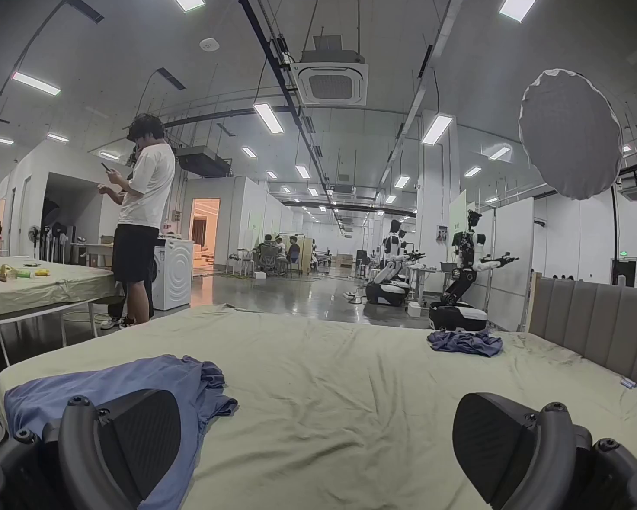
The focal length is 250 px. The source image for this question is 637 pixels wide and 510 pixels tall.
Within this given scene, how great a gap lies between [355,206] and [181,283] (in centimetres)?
666.1

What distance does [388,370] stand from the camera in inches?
26.46

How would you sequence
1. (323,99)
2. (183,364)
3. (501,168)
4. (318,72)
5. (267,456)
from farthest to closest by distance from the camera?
(501,168) > (323,99) > (318,72) > (183,364) > (267,456)

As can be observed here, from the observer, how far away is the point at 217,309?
47.13 inches

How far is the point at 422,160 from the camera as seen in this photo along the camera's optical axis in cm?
636.2

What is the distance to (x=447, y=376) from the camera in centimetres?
62.8

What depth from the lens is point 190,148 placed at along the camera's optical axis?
6.10 meters

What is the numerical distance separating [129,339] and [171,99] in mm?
8206

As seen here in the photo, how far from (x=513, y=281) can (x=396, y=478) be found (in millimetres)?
3414

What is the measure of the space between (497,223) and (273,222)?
6.69 m

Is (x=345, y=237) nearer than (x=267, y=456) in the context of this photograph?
No

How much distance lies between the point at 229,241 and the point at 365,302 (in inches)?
188.26

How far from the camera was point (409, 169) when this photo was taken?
7388mm

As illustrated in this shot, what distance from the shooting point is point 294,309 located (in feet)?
11.93

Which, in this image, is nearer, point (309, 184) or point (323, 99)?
point (323, 99)

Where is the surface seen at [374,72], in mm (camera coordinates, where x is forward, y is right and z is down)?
(4762, 1316, -4402)

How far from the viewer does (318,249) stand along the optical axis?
830.6 cm

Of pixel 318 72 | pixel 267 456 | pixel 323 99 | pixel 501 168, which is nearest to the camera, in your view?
pixel 267 456

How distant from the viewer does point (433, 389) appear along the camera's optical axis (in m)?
0.55

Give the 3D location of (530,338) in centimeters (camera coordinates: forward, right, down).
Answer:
(96.9, 118.0, 43.3)

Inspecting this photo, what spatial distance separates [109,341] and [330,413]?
735 millimetres

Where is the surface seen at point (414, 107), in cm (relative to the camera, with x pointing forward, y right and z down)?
(457.6, 209.3, -331.1)

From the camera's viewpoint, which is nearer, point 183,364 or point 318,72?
point 183,364
